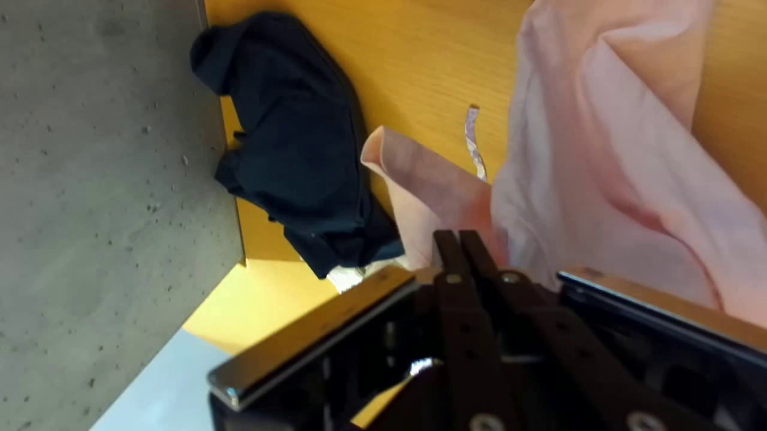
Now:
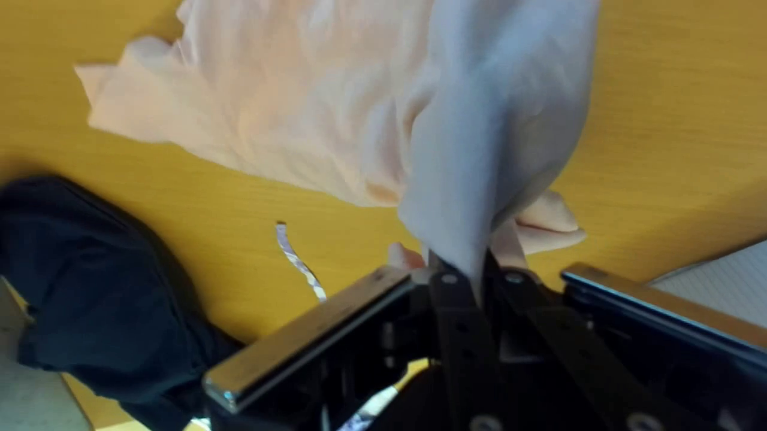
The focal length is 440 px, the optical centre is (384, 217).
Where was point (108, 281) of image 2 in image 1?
[307, 123]
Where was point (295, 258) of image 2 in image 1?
[473, 147]
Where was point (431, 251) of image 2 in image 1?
moved
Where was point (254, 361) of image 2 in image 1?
on the gripper
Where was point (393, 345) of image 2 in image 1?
on the gripper
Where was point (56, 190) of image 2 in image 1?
[290, 29]
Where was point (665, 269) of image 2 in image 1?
out of view
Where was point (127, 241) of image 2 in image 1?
[331, 92]
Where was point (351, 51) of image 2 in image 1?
out of view
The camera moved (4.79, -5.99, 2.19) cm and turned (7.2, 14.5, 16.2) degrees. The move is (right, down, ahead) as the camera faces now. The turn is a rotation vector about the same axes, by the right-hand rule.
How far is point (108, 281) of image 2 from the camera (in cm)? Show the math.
In image 1: (307, 123)
Lens distortion: small
With the camera's turn undone = (307, 123) rotated by (-7.2, -14.5, -16.2) degrees = (170, 217)
Shift in y = 217 − 281 = -64 px
Pixels from centre = 217 − 217 = 0 px
Depth = (focal length × move down − pixels from centre × move ahead) ÷ shift = (440 × (-5.99) − 0 × 2.19) ÷ (-64) = (-2635.6 − 0) ÷ (-64) = -2635.6 ÷ (-64) = 41.2 cm
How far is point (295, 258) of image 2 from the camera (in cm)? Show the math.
In image 1: (473, 147)
Lens distortion: small
With the camera's turn undone = (473, 147) rotated by (-7.2, -14.5, -16.2) degrees = (347, 197)
Shift in y = 197 − 258 = -61 px
Pixels from centre = 197 − 217 = -20 px
Depth = (focal length × move down − pixels from centre × move ahead) ÷ shift = (440 × (-5.99) − (-20) × 2.19) ÷ (-61) = (-2635.6 − (-43.8)) ÷ (-61) = -2591.8 ÷ (-61) = 42.5 cm
